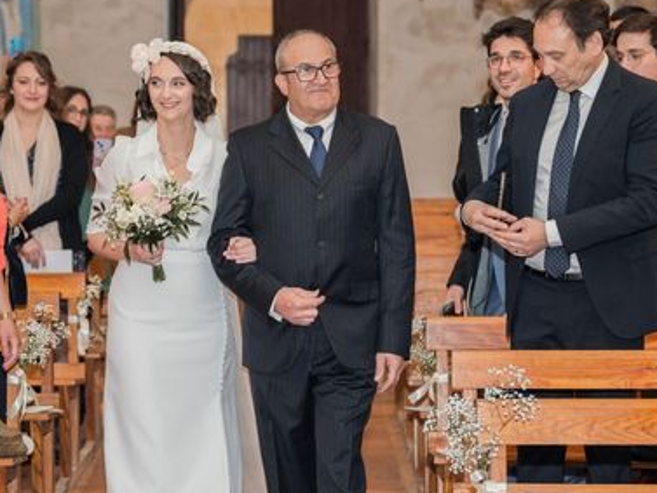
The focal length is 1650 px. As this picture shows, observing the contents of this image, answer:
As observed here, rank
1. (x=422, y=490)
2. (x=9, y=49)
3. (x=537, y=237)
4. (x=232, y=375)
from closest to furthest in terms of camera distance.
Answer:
(x=537, y=237), (x=232, y=375), (x=422, y=490), (x=9, y=49)

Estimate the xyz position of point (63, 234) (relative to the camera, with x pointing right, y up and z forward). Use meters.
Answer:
(-1.48, 0.07, 9.21)

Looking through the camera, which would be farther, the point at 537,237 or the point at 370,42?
the point at 370,42

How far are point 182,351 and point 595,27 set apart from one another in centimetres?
184

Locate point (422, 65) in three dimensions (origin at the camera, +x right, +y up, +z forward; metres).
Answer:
(0.89, 1.72, 15.77)

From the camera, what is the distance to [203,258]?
19.3ft

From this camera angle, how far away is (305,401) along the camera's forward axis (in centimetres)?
567

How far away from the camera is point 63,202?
871 centimetres

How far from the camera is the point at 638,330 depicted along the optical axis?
5.25m

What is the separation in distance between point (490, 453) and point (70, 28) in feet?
37.6

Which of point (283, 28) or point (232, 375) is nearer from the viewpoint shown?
point (232, 375)

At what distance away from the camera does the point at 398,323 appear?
219 inches

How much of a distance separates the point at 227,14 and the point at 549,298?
1584 cm

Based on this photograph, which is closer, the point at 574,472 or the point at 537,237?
the point at 537,237

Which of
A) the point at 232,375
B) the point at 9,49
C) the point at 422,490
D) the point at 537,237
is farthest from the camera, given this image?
the point at 9,49

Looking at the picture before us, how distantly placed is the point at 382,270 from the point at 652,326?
94cm

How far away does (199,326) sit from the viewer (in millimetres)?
5907

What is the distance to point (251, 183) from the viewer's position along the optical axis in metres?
5.71

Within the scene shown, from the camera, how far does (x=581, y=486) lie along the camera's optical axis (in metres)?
4.55

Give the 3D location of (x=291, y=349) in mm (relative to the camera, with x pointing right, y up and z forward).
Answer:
(-125, -352, 5626)

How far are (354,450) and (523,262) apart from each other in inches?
34.3

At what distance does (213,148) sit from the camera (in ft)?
19.6

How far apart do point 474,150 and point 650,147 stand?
1835 mm
